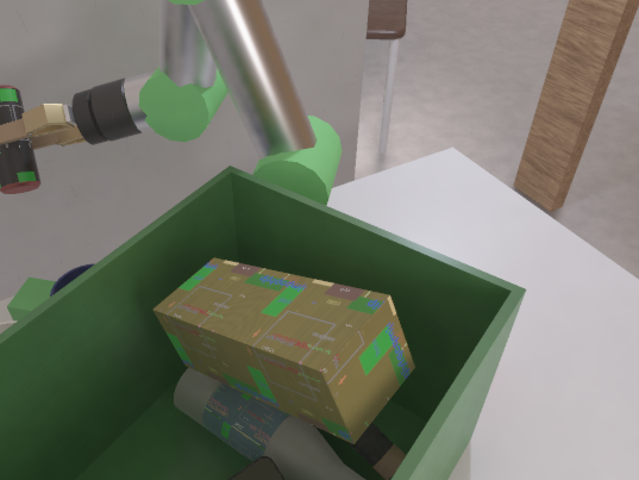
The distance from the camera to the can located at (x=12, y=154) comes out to 0.72 m.
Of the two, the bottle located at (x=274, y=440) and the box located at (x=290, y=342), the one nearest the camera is the box.
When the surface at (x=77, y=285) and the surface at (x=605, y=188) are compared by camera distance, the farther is the surface at (x=605, y=188).
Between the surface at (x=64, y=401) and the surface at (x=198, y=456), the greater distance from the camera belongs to the surface at (x=198, y=456).
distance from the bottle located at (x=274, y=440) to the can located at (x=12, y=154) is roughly 0.49 m
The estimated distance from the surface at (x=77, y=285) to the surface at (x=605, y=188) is 2.03 m.
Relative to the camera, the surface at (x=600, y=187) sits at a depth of 2.14 m.
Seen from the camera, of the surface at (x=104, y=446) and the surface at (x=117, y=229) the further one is the surface at (x=117, y=229).
